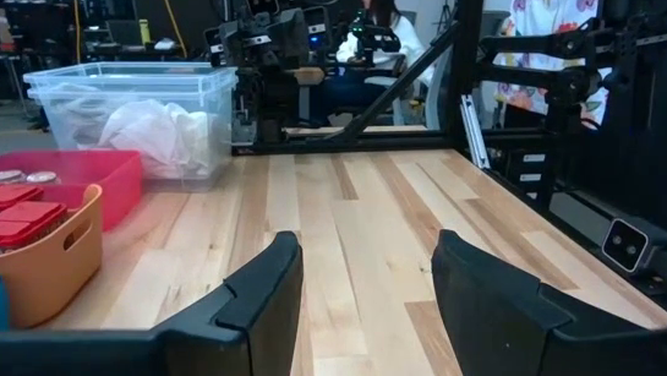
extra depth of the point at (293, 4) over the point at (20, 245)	27.6 cm
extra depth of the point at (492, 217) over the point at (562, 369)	46.9 cm
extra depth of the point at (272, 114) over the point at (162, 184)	14.2 cm
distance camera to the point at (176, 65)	71.0 cm
